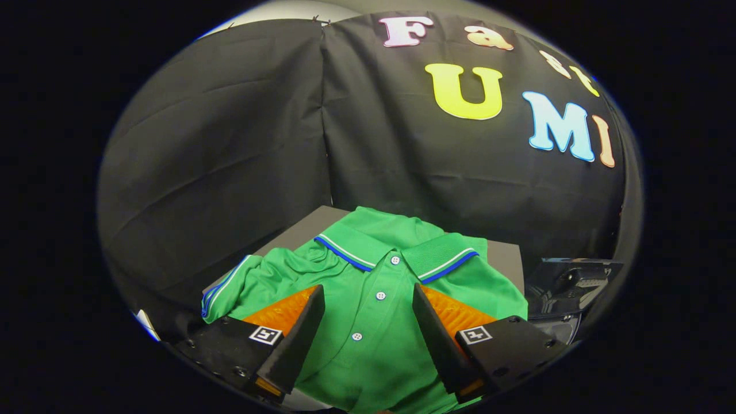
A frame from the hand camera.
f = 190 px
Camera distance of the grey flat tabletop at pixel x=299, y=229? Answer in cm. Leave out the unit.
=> 31.3
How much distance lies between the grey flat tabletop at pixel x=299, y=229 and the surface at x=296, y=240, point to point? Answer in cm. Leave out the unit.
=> 3.3
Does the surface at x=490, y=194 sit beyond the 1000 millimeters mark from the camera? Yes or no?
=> No
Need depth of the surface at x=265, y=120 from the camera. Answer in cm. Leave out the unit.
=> 53.3
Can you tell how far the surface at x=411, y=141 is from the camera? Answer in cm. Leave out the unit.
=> 73.0
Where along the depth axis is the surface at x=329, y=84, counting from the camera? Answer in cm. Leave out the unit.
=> 63.6
